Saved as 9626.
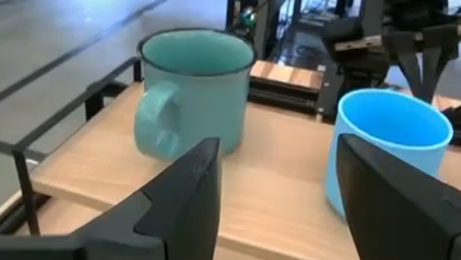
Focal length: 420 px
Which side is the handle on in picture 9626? left
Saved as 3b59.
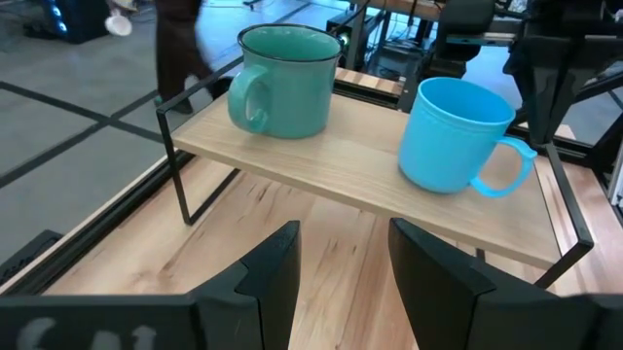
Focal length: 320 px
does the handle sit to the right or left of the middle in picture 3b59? right
